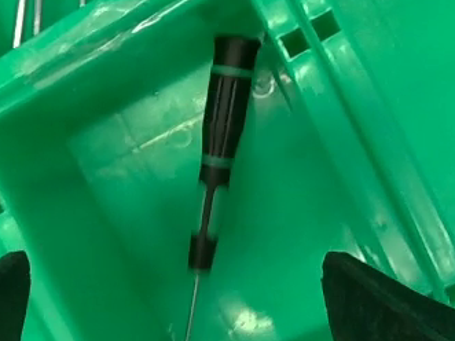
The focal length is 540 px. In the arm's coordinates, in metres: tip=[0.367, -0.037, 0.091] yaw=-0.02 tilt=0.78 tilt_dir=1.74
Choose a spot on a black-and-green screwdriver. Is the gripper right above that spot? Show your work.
Black-and-green screwdriver: at (237, 52)
Where the gripper would land: (211, 224)
Offset right in the image ≈ 0.013 m
Offset up in the image ≈ 0.068 m
Image right, in the arm's axes = (cos(yaw), sin(yaw)) = (cos(-0.02), sin(-0.02)) = (1.000, -0.020)
Image up, in the arm's axes = (-sin(yaw), cos(yaw)) = (0.020, 1.000)
Move = offset right * image right + offset up * image up = 0.013 * (1.000, -0.020) + 0.068 * (0.020, 1.000) = (0.014, 0.068) m
Target = tip + move = (0.367, -0.037) + (0.014, 0.068) = (0.381, 0.031) m
Length of the move = sqrt(0.014^2 + 0.068^2) = 0.069 m
Lined up (within 0.02 m)? 0.069 >= 0.02, so no
